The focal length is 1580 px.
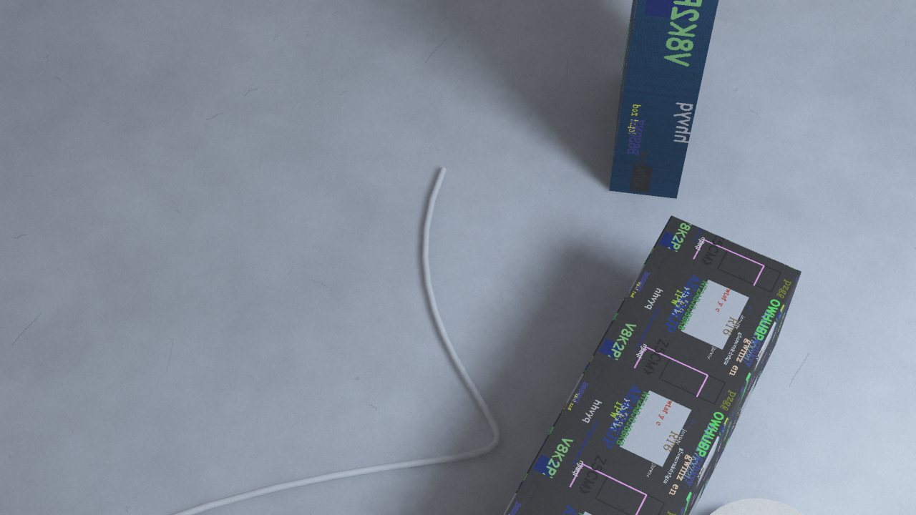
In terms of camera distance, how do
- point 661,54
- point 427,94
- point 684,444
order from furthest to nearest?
point 427,94, point 661,54, point 684,444

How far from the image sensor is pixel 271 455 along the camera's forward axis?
744 mm

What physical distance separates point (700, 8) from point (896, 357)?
0.206 metres

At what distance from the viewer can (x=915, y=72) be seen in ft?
2.852

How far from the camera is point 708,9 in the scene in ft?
2.293

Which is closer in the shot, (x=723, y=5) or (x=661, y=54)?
(x=661, y=54)

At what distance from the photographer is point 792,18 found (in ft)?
2.919

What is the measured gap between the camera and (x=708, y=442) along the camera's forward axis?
0.672 metres

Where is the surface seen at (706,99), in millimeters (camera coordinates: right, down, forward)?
(135, -86, 859)

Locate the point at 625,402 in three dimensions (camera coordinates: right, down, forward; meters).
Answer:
(0.072, 0.063, 0.682)

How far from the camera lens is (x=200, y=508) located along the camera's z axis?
726 millimetres

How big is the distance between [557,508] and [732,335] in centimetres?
11.6

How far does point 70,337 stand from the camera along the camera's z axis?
778mm

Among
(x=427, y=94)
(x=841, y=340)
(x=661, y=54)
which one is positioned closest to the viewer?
(x=661, y=54)

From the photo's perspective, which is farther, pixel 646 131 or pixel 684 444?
pixel 646 131

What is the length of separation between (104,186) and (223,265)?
82 mm

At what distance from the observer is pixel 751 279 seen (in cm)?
71.6

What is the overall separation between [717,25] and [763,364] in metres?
0.225

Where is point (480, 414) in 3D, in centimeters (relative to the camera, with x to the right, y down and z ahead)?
(1.1, 7.5, 75.6)

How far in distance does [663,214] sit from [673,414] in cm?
16.6

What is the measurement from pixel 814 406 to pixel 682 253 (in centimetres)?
10.7

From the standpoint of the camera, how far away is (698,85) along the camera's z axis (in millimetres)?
744

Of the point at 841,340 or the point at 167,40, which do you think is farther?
the point at 167,40
